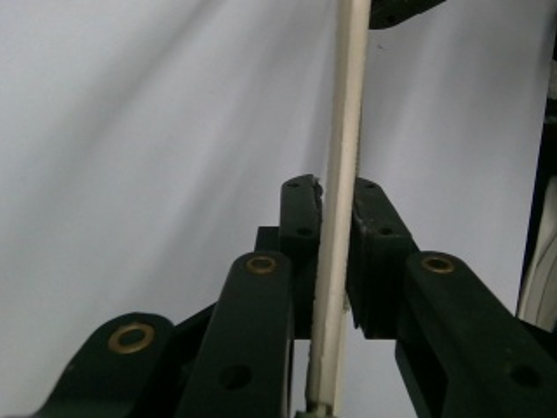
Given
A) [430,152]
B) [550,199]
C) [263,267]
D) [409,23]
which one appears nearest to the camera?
[263,267]

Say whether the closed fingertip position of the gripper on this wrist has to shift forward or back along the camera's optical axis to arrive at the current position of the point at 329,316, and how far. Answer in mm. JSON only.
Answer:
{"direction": "back", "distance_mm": 35}

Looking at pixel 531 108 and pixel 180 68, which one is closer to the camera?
pixel 180 68

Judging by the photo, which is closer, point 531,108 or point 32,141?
point 32,141

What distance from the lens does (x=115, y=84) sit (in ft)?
0.54

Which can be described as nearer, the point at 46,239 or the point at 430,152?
the point at 46,239

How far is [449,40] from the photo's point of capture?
234 mm

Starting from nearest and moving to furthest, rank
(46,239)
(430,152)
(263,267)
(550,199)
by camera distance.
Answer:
(263,267), (46,239), (430,152), (550,199)

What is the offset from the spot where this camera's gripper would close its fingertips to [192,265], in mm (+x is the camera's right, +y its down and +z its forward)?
(-45, 27, 43)

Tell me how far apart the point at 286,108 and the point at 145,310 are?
0.11 meters

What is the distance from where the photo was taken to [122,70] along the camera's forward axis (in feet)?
0.55

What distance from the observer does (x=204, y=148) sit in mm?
166

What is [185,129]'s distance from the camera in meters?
0.17

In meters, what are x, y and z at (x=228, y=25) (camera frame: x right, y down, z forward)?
(-0.024, -0.091, 0.189)

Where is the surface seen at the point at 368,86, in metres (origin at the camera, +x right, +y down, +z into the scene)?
(0.049, -0.067, 0.204)

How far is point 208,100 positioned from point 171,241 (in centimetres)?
6.7

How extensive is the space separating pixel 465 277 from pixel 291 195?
0.05 metres

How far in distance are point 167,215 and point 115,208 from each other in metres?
0.02

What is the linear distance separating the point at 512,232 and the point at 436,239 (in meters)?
0.05

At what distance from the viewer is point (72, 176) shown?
148 mm

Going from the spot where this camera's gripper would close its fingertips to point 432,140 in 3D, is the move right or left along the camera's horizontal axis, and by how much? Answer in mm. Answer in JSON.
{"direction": "right", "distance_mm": 74}

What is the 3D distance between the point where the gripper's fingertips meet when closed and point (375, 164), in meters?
0.09

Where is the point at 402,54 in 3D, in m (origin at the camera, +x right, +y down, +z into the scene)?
(0.074, -0.091, 0.218)

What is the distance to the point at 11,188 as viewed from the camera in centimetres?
14.1

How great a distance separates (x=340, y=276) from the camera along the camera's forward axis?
7.3 centimetres

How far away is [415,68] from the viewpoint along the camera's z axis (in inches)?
8.57

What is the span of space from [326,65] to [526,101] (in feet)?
0.47
